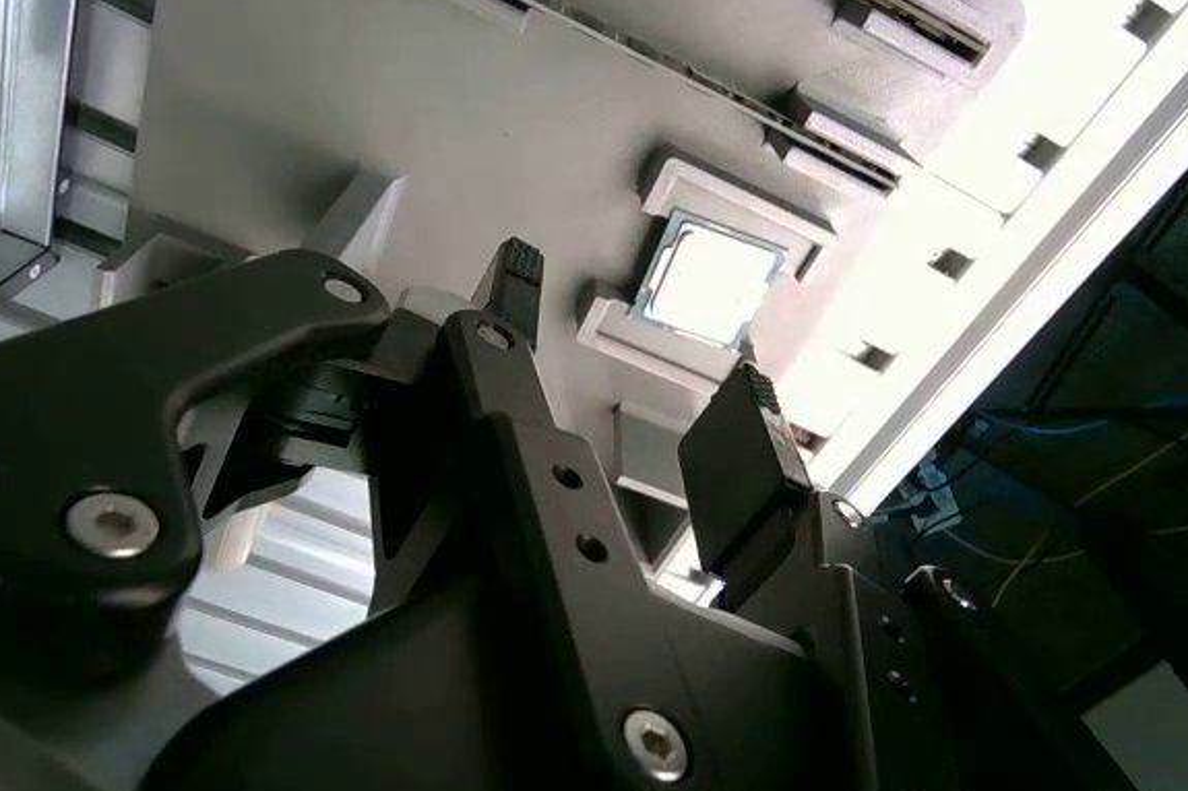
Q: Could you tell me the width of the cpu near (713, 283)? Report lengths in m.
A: 0.04 m
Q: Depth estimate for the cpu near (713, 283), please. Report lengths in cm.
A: 25 cm
